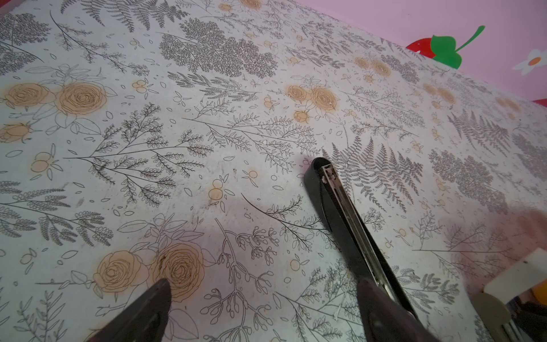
Hey, which is nearer the camera, the long black stapler at column 340, row 213 or the spot at pixel column 364, row 130? The long black stapler at column 340, row 213, by the look of it.
Let me know the depth of the spot at pixel column 51, row 291. Depth: 0.127 metres.
Tell me the distance from the viewpoint to the spot at pixel column 208, row 68. It's about 0.246 metres away.
So how far away from us is the spot at pixel column 125, row 99 in this picture? Roughly 0.198 metres.
How far does the spot at pixel column 275, row 203 lie from the point of view of this shot? Approximately 0.192 metres.
Check: the spot at pixel column 218, row 275 nearer than 0.07 metres to camera? Yes or no? No
what is distance of the spot at pixel column 100, row 178 to the camera Estimated at 0.162 metres.
For the log: distance between the long black stapler at column 340, row 213 and the spot at pixel column 208, row 68? Looks like 0.227 metres.
